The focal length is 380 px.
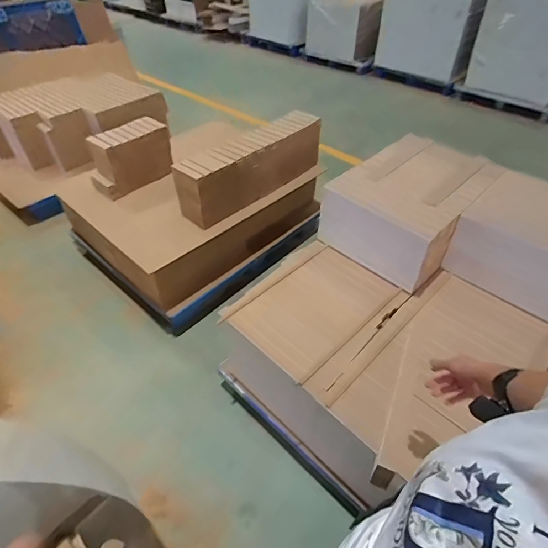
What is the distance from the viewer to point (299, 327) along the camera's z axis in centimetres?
121.3

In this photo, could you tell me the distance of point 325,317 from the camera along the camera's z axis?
1.230m

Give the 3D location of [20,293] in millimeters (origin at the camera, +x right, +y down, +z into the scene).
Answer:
(-1297, 100, 1922)

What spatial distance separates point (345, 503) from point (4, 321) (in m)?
1.630

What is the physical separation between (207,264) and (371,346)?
93.3cm

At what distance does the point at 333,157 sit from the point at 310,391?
1.995 m

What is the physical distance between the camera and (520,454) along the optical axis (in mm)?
256

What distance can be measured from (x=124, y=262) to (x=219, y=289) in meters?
0.462

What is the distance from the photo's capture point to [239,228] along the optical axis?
189.1cm

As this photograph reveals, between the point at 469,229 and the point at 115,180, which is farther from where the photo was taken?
the point at 115,180

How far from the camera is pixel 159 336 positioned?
5.497 ft

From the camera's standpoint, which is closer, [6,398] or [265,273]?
[6,398]

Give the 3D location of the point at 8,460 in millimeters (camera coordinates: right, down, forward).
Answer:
(-451, 317, 636)

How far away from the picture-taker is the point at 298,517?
4.157 ft

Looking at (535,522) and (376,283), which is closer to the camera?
(535,522)

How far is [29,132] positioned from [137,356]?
1.778m

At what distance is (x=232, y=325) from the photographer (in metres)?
1.201

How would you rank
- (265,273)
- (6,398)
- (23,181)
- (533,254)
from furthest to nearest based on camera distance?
(23,181)
(265,273)
(6,398)
(533,254)

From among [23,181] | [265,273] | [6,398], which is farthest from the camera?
[23,181]

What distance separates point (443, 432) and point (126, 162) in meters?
1.637

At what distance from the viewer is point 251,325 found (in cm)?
120.4

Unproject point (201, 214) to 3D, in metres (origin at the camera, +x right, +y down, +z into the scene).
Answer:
(-0.318, -0.260, 1.641)

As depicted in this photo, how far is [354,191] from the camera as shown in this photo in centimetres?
128.6
